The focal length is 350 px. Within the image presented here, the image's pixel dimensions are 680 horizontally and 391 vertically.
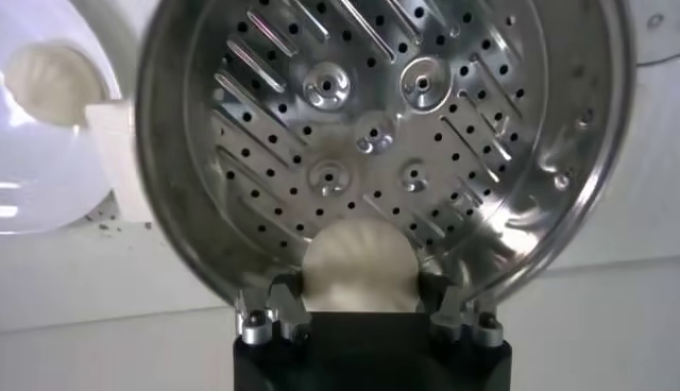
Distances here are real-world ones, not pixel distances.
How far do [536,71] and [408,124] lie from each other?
10.1 cm

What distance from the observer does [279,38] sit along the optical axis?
234 millimetres

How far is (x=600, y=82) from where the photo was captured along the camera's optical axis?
0.220m

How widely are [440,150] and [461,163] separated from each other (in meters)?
0.022

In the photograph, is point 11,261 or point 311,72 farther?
point 11,261

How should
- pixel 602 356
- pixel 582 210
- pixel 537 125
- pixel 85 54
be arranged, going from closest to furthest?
pixel 582 210 < pixel 537 125 < pixel 85 54 < pixel 602 356

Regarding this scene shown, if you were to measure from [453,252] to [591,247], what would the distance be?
15.40 inches

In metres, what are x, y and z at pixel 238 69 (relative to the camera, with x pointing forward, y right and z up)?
(0.241, -0.072, 0.089)

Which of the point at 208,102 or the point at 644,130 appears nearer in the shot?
the point at 208,102

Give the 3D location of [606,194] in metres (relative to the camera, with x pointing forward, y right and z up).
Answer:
(0.520, 0.390, 0.007)

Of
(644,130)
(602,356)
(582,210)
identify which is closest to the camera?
(582,210)

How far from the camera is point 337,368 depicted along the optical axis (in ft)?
0.428

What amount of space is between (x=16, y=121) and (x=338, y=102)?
1.198ft

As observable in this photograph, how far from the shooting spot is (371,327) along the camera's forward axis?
15.6 centimetres

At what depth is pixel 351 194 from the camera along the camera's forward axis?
0.968ft

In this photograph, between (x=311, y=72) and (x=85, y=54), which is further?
(x=85, y=54)

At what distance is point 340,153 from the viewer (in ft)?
0.909

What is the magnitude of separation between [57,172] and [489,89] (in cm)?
46.2

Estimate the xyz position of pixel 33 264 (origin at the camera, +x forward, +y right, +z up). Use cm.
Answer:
(45.5, -40.4, -8.4)

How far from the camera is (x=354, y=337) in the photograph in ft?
0.489

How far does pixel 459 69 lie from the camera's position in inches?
10.04

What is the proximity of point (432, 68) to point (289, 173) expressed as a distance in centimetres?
13.3

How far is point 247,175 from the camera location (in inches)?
10.94
